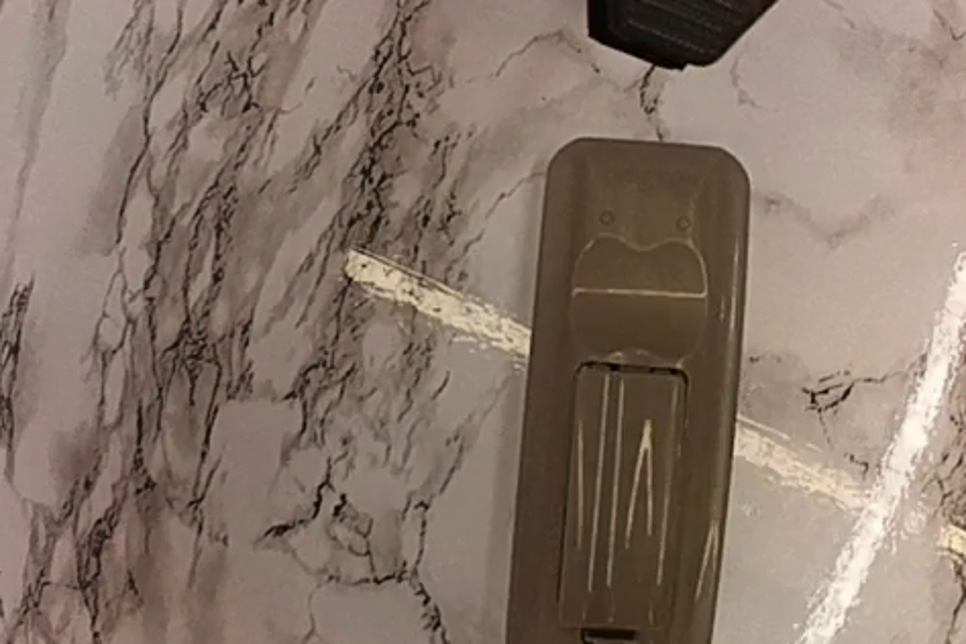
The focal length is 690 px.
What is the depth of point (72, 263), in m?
0.192
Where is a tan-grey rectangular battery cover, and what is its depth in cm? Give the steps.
Position in the image: (632, 376)
Opposite edges: (527, 406), (732, 424)
Size in pixels = sqrt((732 - 527)**2 + (424 - 406)**2) = 206 px
Physical size ~ 4.6 cm
Depth = focal length * physical size / size in pixels = 690 * 4.6 / 206 = 15.4 cm
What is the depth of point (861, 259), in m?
0.167
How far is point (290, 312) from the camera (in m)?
0.182
